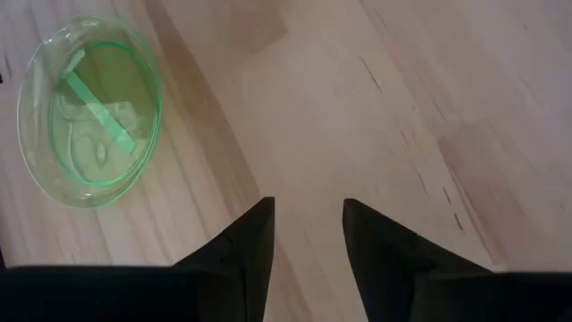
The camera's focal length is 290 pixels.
The picture puts the green plate seen at (89, 113) at a depth of 0.24 m.
Measured left/right from the fingertips, the green plate seen at (89, 113) sits 0.18 m to the left.
